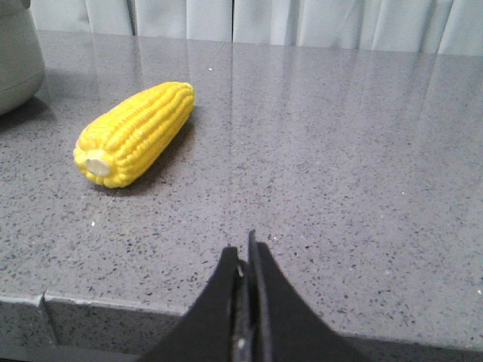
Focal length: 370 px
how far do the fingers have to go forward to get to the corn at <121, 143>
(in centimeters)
14.3 cm
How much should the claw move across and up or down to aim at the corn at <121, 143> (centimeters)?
left: 8.3 cm, then up: 0.1 cm
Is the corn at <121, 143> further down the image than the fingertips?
no
